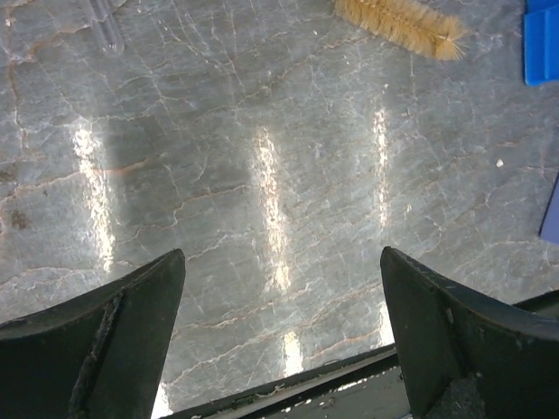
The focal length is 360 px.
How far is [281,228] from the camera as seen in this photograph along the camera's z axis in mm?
248

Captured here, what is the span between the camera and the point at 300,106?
0.23 m

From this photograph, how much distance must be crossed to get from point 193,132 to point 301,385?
0.725 feet

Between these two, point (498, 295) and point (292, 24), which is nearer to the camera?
point (292, 24)

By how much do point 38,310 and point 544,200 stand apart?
1.382ft

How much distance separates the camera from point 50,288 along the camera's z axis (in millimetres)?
209

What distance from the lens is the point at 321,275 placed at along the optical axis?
0.27m

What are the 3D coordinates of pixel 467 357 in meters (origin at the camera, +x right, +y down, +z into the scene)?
(0.042, 0.033, 0.078)

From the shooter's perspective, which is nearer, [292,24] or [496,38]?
[292,24]

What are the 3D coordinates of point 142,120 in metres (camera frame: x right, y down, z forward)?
(-0.078, -0.051, 0.203)

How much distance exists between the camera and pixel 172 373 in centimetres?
24.8

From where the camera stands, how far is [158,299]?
120mm

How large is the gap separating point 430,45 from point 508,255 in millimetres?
222

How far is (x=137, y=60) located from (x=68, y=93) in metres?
0.04

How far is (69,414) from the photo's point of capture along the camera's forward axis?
7.3 centimetres

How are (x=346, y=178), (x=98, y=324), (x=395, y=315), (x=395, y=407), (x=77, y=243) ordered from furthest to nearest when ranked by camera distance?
1. (x=395, y=407)
2. (x=346, y=178)
3. (x=77, y=243)
4. (x=395, y=315)
5. (x=98, y=324)

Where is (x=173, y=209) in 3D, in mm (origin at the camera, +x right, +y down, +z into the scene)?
(-66, 0, 221)

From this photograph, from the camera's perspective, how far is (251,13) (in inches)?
8.19

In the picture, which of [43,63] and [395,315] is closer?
[395,315]

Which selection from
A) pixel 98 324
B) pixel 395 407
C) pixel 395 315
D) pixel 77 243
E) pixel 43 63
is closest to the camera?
pixel 98 324

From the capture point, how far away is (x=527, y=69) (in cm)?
28.0

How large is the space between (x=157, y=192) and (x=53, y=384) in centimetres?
15.8

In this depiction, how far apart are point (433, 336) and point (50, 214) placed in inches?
7.97
